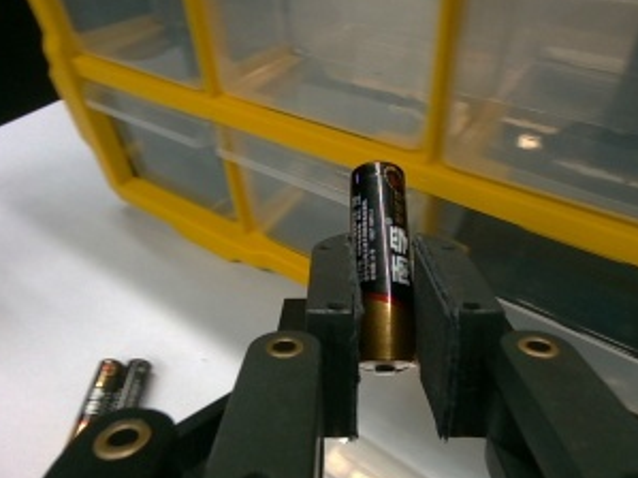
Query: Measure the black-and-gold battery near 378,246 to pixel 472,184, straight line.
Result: 0.100 metres
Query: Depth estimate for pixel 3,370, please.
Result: 0.274 metres
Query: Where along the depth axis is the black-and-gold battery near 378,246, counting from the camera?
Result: 0.089 metres
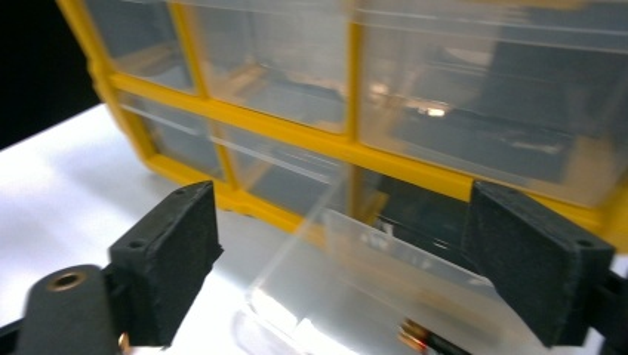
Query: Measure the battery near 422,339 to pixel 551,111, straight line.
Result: 0.154 metres
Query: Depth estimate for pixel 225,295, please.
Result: 0.249 metres
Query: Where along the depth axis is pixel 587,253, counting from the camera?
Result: 0.064 metres
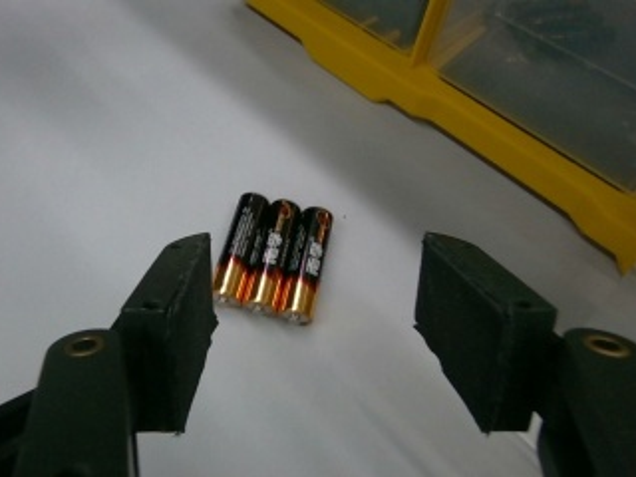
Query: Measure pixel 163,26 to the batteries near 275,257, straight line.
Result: 0.180 metres
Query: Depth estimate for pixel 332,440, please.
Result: 0.150 metres
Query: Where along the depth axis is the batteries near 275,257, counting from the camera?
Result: 0.171 metres
